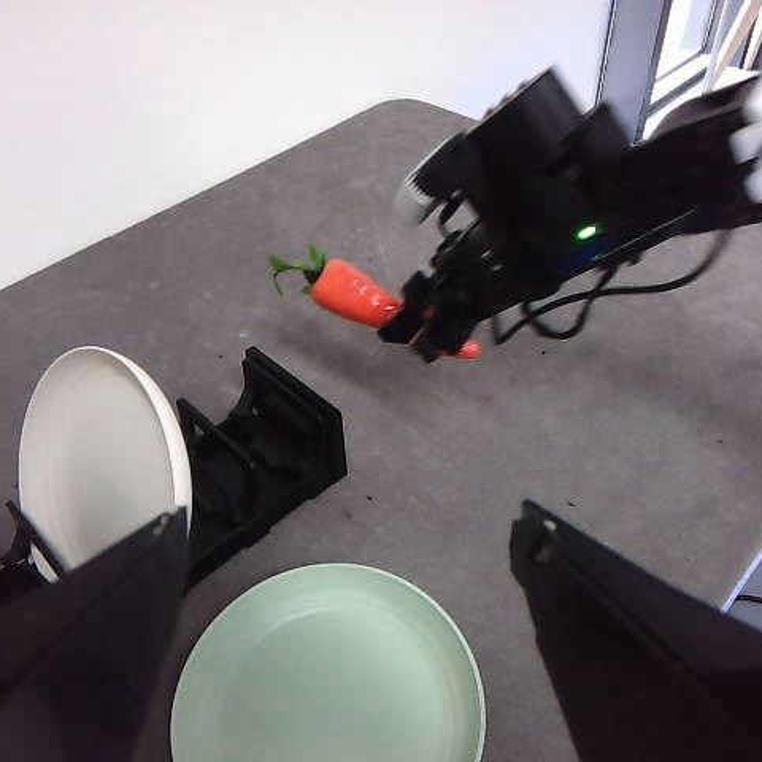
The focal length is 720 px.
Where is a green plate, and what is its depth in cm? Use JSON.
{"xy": [332, 662], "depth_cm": 50.2}
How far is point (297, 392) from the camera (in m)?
0.596
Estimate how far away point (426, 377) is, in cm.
69.8
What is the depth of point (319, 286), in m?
0.612
